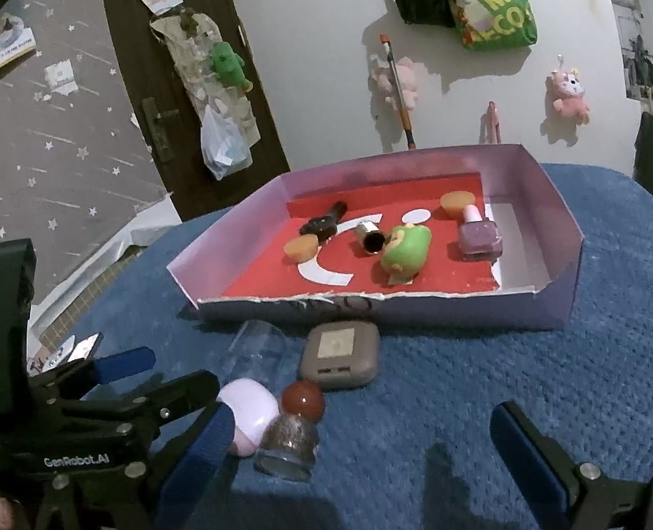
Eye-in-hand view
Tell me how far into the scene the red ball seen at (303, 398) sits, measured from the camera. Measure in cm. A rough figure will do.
about 16 cm
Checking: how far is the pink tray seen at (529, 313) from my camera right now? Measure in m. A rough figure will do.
about 0.15 m
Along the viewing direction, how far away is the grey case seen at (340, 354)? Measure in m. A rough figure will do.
about 0.18 m
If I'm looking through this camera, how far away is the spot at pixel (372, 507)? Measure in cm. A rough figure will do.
about 11 cm
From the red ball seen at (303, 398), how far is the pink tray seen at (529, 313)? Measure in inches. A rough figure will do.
about 5 in
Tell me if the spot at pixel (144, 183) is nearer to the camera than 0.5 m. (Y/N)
N
